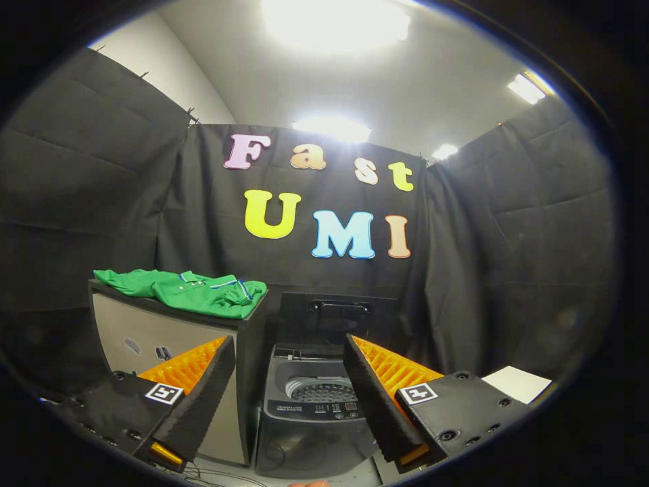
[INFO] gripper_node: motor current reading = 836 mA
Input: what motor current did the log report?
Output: The log reported a motor current of 836 mA.
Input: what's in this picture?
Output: A fisheye view from a two-jaw gripper facing a green shirt on a cabinet and an open top-load washing machine, with black curtains behind and colorful letters spelling "Fast UMI".
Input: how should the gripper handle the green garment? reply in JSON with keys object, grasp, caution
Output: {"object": "green garment", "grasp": "pinch a fold of the fabric and lift slowly", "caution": "soft cloth, so keep it from snagging or dragging"}
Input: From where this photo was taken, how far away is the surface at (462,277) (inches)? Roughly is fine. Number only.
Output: 42
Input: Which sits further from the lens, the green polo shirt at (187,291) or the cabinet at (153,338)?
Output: green polo shirt
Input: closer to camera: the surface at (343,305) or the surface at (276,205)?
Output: surface at (343,305)
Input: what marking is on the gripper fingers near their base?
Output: black-and-white square fiducial tags
